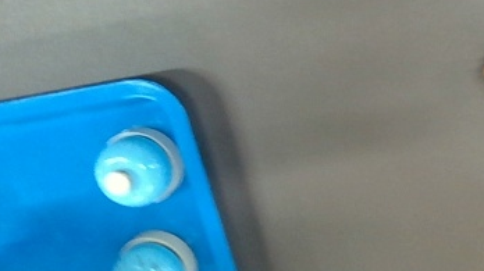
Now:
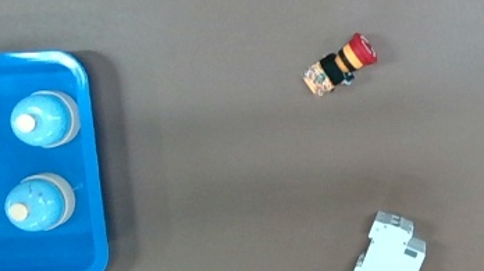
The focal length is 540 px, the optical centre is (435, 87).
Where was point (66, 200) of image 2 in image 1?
[185, 263]
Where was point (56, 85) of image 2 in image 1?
[142, 120]
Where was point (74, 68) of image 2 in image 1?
[161, 98]
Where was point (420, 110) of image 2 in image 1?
out of view
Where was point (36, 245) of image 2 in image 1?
out of view
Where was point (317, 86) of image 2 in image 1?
out of view
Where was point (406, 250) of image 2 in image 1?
out of view
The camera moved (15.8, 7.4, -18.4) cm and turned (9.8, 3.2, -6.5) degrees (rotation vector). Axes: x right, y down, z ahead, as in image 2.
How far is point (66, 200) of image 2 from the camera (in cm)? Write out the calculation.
Match in image 1: (185, 263)
Lens distortion: too large to triangulate
Depth by eye ~ 60.3 cm
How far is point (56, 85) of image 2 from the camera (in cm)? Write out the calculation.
Match in image 1: (142, 120)
Lens distortion: too large to triangulate
Depth by eye ~ 60.9 cm
